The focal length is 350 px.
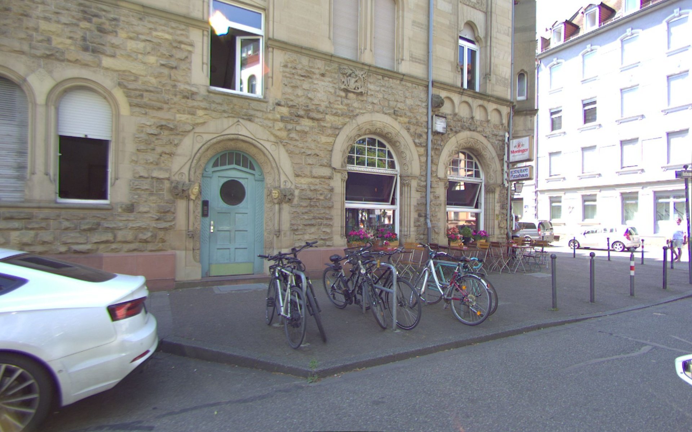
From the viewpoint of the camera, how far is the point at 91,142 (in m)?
10.8

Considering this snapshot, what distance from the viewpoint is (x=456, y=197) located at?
13.9 metres

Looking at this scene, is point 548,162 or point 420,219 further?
point 548,162

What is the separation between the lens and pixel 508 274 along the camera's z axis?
958cm

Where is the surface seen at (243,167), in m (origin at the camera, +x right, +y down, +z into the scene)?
(-2.41, -1.13, 8.16)

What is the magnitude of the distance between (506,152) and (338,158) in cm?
623

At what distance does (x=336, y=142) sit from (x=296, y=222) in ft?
7.12

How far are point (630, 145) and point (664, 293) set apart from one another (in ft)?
73.6

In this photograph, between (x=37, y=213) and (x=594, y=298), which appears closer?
(x=37, y=213)

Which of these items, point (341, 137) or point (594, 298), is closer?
point (594, 298)

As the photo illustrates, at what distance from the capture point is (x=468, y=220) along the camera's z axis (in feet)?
39.8

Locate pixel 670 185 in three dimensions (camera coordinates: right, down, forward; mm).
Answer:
(20769, -2074, 22930)

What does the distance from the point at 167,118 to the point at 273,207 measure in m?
2.75

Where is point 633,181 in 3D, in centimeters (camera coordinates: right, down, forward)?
(1979, -250, 2463)

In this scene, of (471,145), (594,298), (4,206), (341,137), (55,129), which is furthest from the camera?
(471,145)

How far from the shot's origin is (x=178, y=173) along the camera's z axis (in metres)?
7.19

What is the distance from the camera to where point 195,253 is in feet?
24.9

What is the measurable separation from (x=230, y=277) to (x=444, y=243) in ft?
16.9

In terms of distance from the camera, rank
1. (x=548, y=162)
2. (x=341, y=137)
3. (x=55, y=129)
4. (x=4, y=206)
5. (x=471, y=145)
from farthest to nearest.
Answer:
1. (x=548, y=162)
2. (x=471, y=145)
3. (x=341, y=137)
4. (x=55, y=129)
5. (x=4, y=206)

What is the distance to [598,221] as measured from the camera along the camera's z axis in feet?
86.9

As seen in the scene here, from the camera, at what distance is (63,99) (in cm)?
646

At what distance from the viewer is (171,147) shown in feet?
23.3

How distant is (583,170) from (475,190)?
21.0m
